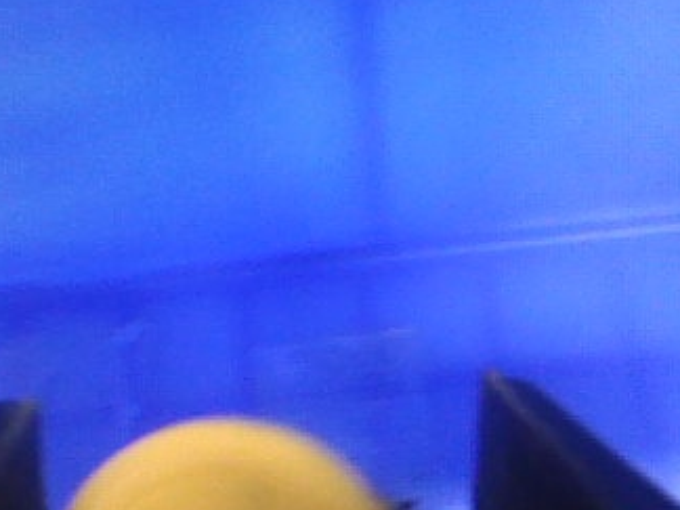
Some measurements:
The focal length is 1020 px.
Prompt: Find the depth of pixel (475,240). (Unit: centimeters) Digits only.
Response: 17.5

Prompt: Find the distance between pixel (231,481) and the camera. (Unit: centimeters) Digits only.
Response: 10.0

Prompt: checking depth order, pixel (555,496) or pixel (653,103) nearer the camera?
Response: pixel (555,496)

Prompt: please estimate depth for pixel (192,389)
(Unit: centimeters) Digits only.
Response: 17.7

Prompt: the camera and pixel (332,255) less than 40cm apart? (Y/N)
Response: Y

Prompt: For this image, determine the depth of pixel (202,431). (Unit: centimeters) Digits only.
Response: 10.4

